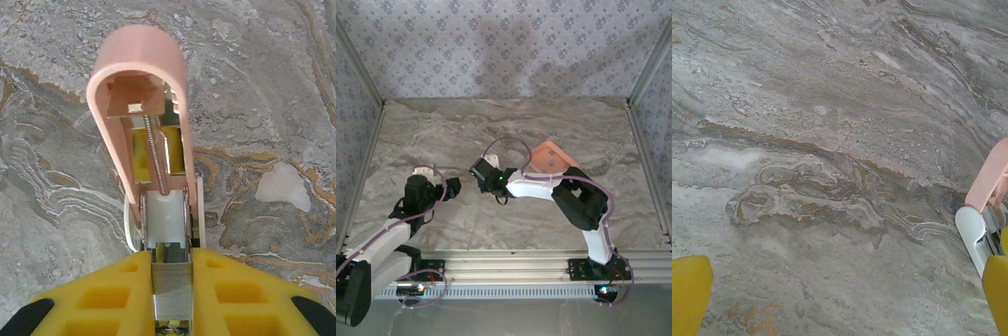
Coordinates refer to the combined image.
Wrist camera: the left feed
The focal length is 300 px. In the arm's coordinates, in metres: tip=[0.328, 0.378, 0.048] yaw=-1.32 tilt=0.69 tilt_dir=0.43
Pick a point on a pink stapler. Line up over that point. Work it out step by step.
Pink stapler: pixel (142, 114)
Going straight down, the gripper lands at: (172, 266)
Error right in the picture ~ -0.001 m
Error up in the picture ~ 0.037 m
Picture right, in the arm's axes = (cos(yaw), sin(yaw)) = (cos(-1.32), sin(-1.32)) = (0.248, -0.969)
Picture up, in the arm's axes = (-sin(yaw), cos(yaw)) = (0.969, 0.248)
Move = error right * picture right + error up * picture up = -0.001 * (0.248, -0.969) + 0.037 * (0.969, 0.248) = (0.036, 0.010) m
Goal = tip + move = (0.328, 0.378) + (0.036, 0.010) = (0.364, 0.388) m
Length of the move = sqrt(0.036**2 + 0.010**2) = 0.037 m
Lined up to begin with (within 0.02 m)? 0.037 >= 0.02, so no
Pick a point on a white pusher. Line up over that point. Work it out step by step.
White pusher: pixel (168, 221)
Going straight down, the gripper lands at: (172, 266)
Error right in the picture ~ -0.002 m
Error up in the picture ~ 0.014 m
Picture right, in the arm's axes = (cos(yaw), sin(yaw)) = (cos(-1.32), sin(-1.32)) = (0.248, -0.969)
Picture up, in the arm's axes = (-sin(yaw), cos(yaw)) = (0.969, 0.248)
Move = error right * picture right + error up * picture up = -0.002 * (0.248, -0.969) + 0.014 * (0.969, 0.248) = (0.013, 0.005) m
Goal = tip + move = (0.328, 0.378) + (0.013, 0.005) = (0.341, 0.383) m
Length of the move = sqrt(0.013**2 + 0.005**2) = 0.014 m
Lined up to begin with (within 0.02 m)? 0.014 < 0.02, so yes
